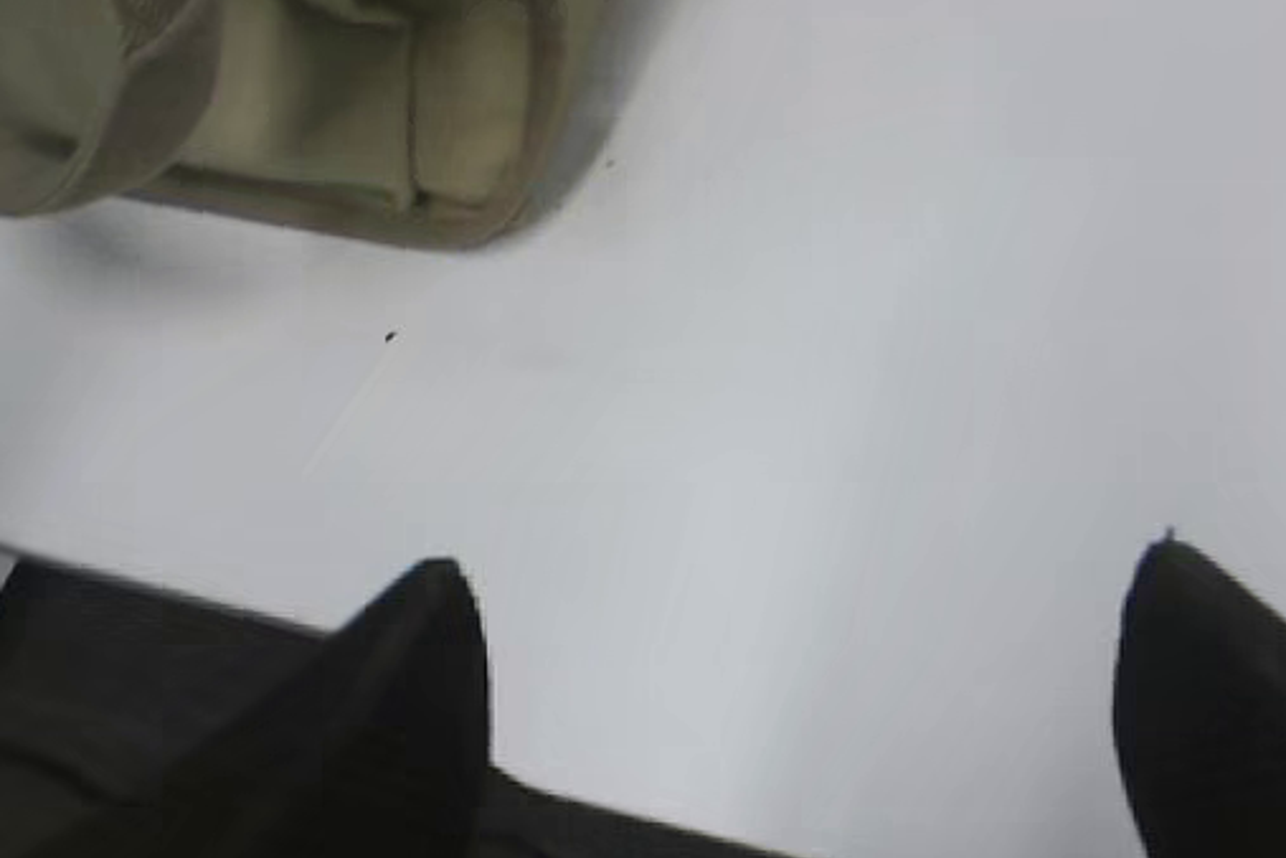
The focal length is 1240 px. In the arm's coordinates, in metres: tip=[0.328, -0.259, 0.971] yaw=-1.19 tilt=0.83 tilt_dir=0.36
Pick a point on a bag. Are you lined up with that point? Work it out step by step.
Bag: at (308, 11)
Where the gripper would land if lowered straight down: (772, 811)
Offset right in the picture ≈ -0.111 m
Offset up in the picture ≈ 0.175 m
Picture right, in the arm's axes = (cos(yaw), sin(yaw)) = (cos(-1.19), sin(-1.19)) = (0.372, -0.928)
Picture up, in the arm's axes = (-sin(yaw), cos(yaw)) = (0.928, 0.372)
Move = offset right × picture right + offset up × picture up = -0.111 × (0.372, -0.928) + 0.175 × (0.928, 0.372) = (0.121, 0.168) m
New position = tip + move = (0.328, -0.259) + (0.121, 0.168) = (0.449, -0.091) m
Length of the move = √(0.121² + 0.168²) = 0.207 m
Lined up (within 0.02 m)? 0.207 ≥ 0.02, so no
